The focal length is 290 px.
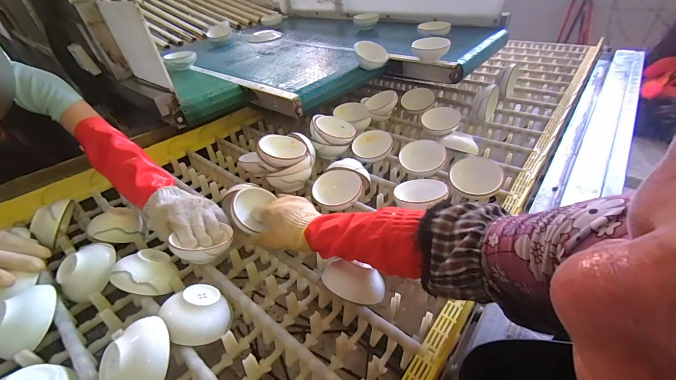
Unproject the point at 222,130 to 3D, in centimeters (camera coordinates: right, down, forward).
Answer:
(-39.5, -20.6, 100.5)

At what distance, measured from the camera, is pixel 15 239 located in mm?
537

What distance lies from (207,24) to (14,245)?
1.430 m

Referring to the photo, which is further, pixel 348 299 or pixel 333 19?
pixel 333 19

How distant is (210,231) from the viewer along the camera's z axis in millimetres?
567

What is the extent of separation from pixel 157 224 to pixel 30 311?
0.716 feet

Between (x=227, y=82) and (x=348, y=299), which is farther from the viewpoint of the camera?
(x=227, y=82)

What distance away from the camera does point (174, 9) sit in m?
1.590

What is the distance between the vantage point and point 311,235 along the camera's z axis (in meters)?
0.480

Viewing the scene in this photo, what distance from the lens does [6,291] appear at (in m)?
0.497

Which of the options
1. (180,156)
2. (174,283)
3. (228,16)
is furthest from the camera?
(228,16)

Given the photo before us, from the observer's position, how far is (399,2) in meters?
1.335

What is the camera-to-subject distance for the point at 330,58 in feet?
3.301

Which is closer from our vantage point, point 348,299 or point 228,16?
point 348,299

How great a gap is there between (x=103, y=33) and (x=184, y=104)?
1.083ft

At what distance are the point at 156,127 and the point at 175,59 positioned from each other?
0.861ft

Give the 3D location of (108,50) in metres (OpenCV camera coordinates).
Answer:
(-0.666, -0.404, 0.849)

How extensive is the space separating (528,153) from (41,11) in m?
1.485

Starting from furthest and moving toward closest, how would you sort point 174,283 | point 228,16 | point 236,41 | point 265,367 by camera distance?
point 228,16
point 236,41
point 174,283
point 265,367

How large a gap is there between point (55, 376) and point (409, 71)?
1.044 metres

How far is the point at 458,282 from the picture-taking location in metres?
0.322

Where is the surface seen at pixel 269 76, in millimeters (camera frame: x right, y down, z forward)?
(-223, -369, 949)

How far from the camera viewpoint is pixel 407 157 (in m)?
0.703
